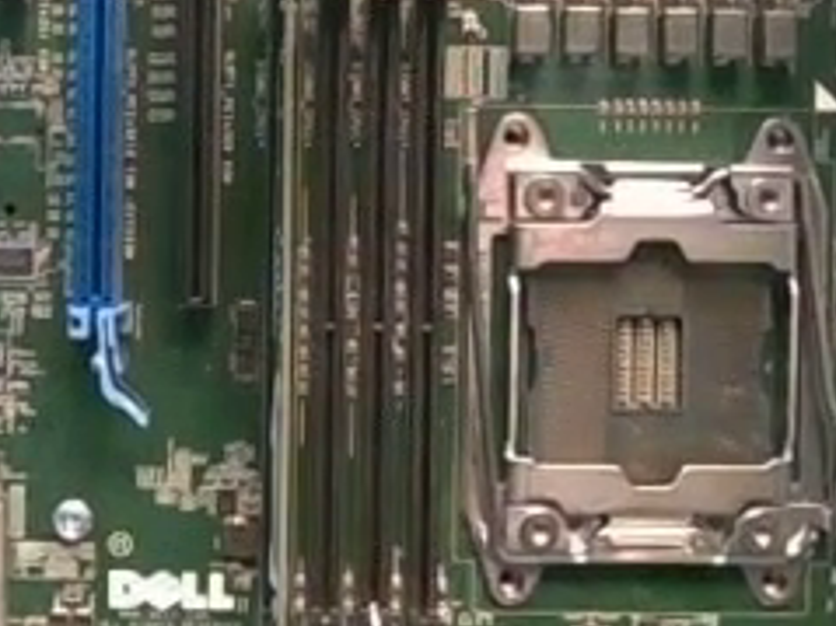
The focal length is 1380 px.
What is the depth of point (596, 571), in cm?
29.4
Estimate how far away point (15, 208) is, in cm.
29.4
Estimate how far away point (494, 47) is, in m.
0.295
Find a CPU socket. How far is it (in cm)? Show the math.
Position in the image: (638, 319)
Opposite edges: (647, 162), (647, 564)
Size in pixels = 564 − 162 = 402 px
Physical size ≈ 8.4 cm
Depth = focal length × physical size / size in pixels = 1380 × 8.4 / 402 = 28.8 cm
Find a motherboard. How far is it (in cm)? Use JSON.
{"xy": [257, 194], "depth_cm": 29.5}
